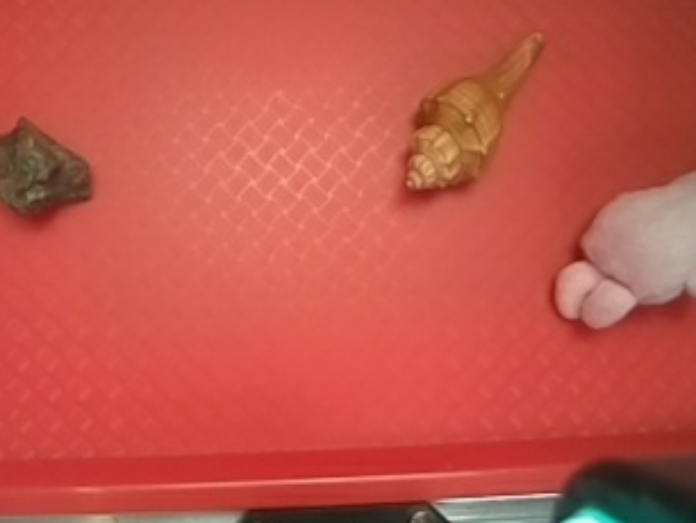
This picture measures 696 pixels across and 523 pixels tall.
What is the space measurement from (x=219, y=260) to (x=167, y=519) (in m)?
0.100

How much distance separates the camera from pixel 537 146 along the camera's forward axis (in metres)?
0.304

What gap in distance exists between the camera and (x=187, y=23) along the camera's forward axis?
0.295 meters

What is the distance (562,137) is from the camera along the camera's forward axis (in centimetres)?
30.6

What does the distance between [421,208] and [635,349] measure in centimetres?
10.0

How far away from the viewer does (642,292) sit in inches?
10.59

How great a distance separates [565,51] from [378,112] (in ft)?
0.262

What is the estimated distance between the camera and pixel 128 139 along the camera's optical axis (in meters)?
0.287

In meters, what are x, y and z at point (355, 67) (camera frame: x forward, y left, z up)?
(0.301, -0.003, 0.077)

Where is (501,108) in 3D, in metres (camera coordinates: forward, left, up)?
(0.291, -0.058, 0.058)

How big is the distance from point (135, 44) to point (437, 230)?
0.139 meters

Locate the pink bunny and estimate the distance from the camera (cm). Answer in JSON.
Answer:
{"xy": [676, 230], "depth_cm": 26.6}

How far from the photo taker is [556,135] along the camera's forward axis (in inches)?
12.03

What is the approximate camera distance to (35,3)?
0.947 ft

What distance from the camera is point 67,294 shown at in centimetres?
27.7
